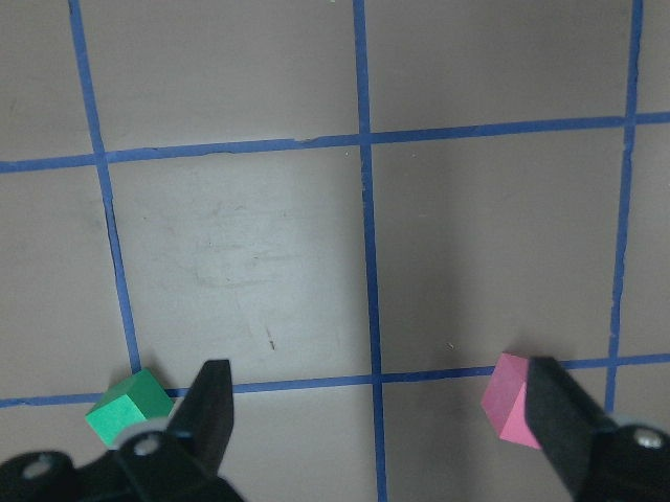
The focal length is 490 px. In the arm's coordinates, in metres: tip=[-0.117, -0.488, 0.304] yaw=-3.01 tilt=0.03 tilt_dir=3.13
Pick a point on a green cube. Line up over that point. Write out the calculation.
Green cube: pixel (138, 400)
Where the gripper would land: (352, 223)
Error right in the image ≈ -0.199 m
Error up in the image ≈ -0.155 m
Image right, in the arm's axes = (cos(yaw), sin(yaw)) = (cos(-3.01), sin(-3.01)) = (-0.991, -0.131)
Image up, in the arm's axes = (-sin(yaw), cos(yaw)) = (0.131, -0.991)
Move = error right × image right + error up × image up = -0.199 × (-0.991, -0.131) + (-0.155) × (0.131, -0.991) = (0.177, 0.180) m
Goal = tip + move = (-0.117, -0.488) + (0.177, 0.180) = (0.060, -0.308) m
Distance to move = √(0.177² + 0.180²) = 0.252 m
Lined up already (within 0.02 m)? 0.252 ≥ 0.02, so no
